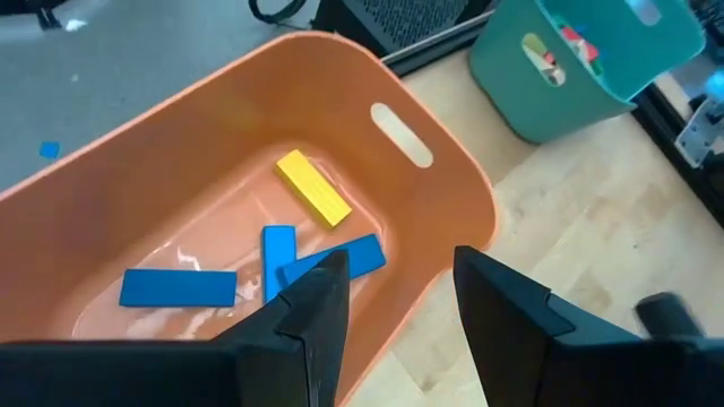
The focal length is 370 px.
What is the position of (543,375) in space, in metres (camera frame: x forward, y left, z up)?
(0.062, -0.031, -0.029)

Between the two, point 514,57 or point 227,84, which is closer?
point 227,84

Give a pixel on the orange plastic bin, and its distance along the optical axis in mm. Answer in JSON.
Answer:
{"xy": [447, 192], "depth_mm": 266}

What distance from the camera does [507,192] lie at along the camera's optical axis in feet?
1.348

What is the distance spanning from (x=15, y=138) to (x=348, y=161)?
1154 mm

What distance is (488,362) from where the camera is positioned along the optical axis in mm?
84

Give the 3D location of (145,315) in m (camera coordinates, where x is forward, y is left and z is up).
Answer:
(0.248, 0.150, -0.075)

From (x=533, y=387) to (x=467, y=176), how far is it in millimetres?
197

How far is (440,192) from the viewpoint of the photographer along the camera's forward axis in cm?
27.1

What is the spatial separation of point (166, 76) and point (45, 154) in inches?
16.28

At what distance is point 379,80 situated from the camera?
24.9cm

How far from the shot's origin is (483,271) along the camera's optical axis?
0.086 meters

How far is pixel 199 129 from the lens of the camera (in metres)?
0.219

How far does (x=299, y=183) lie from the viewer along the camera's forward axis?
12.09 inches

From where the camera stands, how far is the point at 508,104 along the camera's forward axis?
0.426 meters

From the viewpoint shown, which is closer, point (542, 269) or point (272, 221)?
point (272, 221)

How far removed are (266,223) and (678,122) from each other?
2.110 feet
